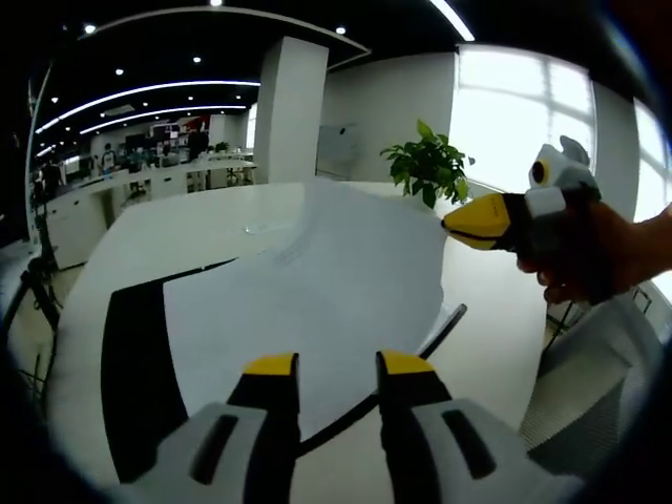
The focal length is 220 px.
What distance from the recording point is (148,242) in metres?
0.38

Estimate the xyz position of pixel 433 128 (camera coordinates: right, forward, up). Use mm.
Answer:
(1136, 2183, 1483)

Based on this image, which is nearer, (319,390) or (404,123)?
(319,390)

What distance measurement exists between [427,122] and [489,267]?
2.50 metres

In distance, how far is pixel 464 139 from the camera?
6.410 ft

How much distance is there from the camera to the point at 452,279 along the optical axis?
38.1cm

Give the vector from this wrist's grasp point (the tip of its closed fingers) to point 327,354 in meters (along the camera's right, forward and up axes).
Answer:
(-0.015, 0.091, -0.045)

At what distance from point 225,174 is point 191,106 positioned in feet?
9.45

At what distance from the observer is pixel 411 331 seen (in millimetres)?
237

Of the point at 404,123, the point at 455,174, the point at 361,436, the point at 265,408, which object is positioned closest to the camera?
the point at 265,408

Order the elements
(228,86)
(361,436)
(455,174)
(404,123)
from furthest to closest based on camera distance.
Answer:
1. (228,86)
2. (404,123)
3. (455,174)
4. (361,436)

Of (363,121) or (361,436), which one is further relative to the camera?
(363,121)

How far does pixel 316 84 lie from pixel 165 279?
3147 millimetres

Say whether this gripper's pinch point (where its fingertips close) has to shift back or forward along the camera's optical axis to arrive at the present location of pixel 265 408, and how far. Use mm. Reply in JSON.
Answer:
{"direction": "back", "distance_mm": 54}

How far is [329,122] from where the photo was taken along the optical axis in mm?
3360

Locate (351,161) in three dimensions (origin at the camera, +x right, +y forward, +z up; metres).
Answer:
(0.194, 3.177, 1.388)

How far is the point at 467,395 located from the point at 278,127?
295.2cm

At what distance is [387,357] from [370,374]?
109 millimetres

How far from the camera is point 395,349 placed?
217mm

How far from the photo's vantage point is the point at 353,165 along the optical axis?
124.82 inches

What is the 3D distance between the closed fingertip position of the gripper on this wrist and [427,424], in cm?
7.1

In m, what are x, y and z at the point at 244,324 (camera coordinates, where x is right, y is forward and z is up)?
(-0.109, 0.230, -0.084)

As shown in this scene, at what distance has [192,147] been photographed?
3.16 meters

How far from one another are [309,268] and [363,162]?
3.02 m

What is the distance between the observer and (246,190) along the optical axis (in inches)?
34.08

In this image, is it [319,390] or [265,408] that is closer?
[265,408]

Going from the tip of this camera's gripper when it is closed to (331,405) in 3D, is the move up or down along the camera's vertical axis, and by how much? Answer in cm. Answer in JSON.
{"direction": "down", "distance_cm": 7.4}
